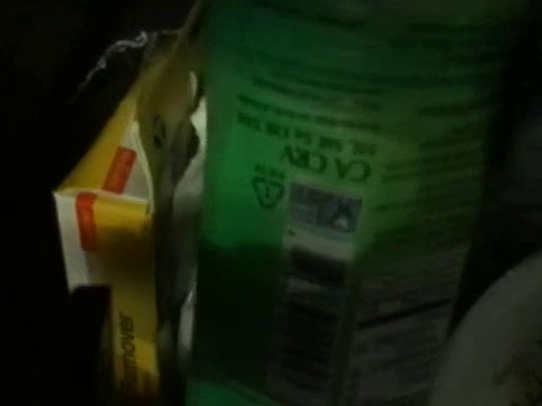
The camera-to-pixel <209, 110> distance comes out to 18.7 cm.
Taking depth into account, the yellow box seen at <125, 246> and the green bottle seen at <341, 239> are 5.6 cm apart.
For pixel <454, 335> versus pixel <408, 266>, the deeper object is pixel <454, 335>.
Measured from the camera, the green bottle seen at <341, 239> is 17.8 cm away.
